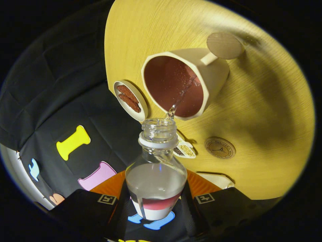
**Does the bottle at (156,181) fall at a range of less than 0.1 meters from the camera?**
yes

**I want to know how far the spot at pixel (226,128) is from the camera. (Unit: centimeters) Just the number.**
21.6

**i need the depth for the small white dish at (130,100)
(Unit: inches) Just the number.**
17.2

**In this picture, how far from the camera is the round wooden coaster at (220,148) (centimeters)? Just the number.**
26.8

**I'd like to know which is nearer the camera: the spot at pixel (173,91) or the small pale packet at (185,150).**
spot at pixel (173,91)

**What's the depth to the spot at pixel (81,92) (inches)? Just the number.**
27.6

